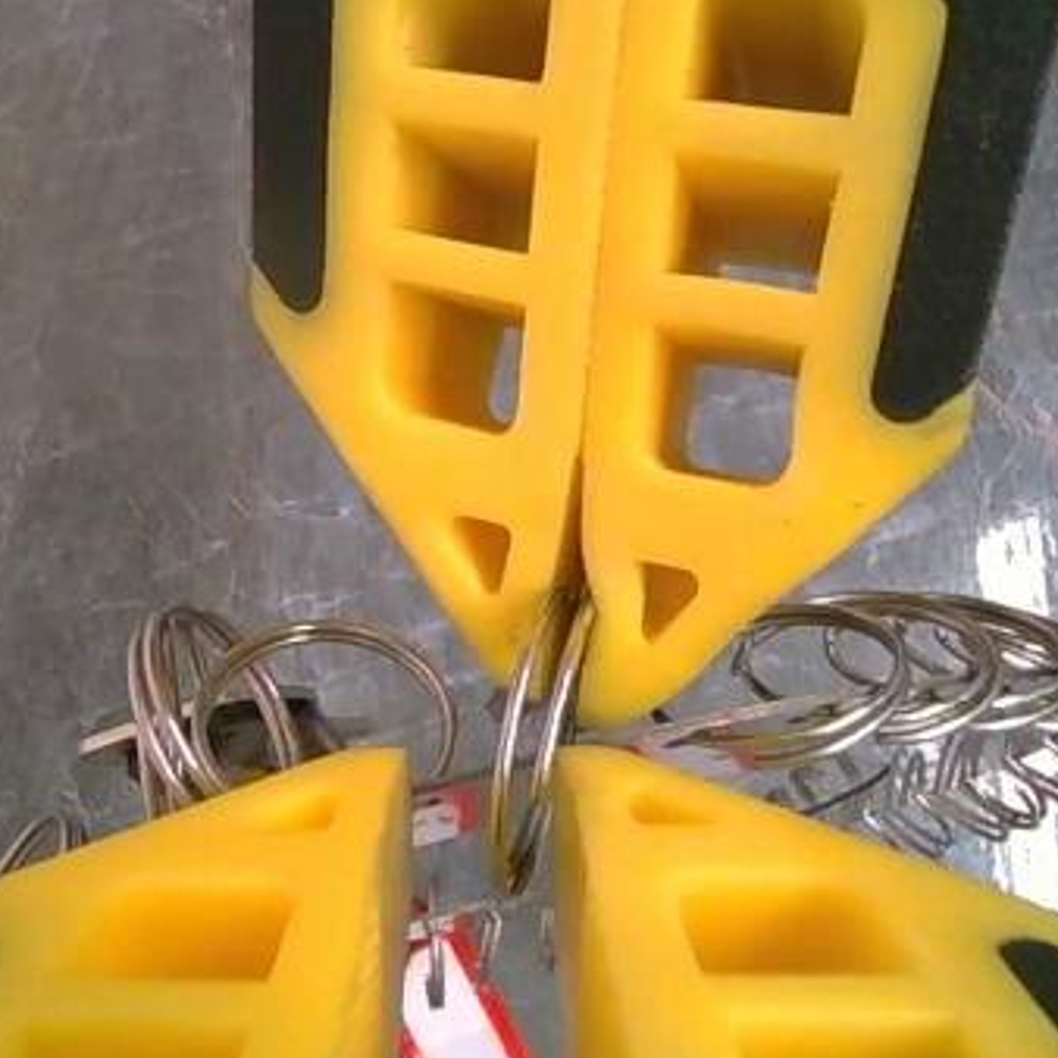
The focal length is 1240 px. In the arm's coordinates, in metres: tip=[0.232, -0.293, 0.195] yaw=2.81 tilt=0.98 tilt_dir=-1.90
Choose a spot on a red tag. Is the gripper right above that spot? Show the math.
Red tag: pixel (461, 1047)
Going straight down, the gripper lands at: (492, 967)
Gap right in the picture ≈ -0.007 m
Gap up in the picture ≈ -0.014 m
Picture right, in the arm's axes = (cos(yaw), sin(yaw)) = (cos(2.81), sin(2.81)) = (-0.946, 0.326)
Picture up, in the arm's axes = (-sin(yaw), cos(yaw)) = (-0.326, -0.946)
Move = gap right · picture right + gap up · picture up = -0.007 · (-0.946, 0.326) + (-0.014) · (-0.326, -0.946) = (0.011, 0.011) m
Target = tip + move = (0.232, -0.293) + (0.011, 0.011) = (0.243, -0.282) m
Distance to move = √(0.011² + 0.011²) = 0.016 m
Lined up (within 0.02 m)? 0.016 < 0.02, so yes
